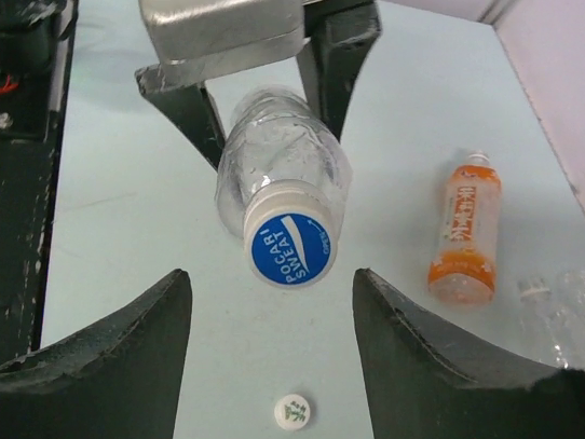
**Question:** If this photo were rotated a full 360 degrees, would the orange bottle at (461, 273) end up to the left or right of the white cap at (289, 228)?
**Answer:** Right

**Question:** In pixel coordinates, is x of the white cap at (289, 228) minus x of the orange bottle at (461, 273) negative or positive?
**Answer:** Negative

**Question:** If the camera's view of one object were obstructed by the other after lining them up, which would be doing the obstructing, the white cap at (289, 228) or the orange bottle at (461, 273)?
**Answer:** The white cap

